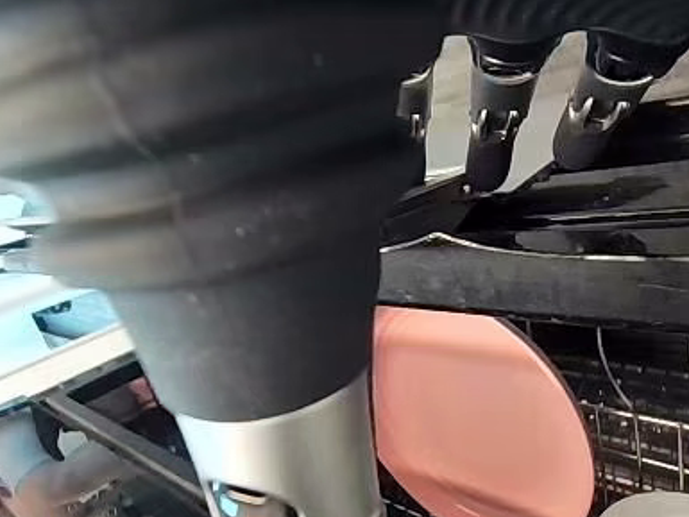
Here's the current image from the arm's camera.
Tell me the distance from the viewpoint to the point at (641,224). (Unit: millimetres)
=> 141 millimetres
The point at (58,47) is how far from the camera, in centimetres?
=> 4.2 centimetres
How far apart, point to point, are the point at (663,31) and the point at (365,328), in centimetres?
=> 6.1 centimetres
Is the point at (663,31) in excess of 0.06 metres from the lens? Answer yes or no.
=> Yes
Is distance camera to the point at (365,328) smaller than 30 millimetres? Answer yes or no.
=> No
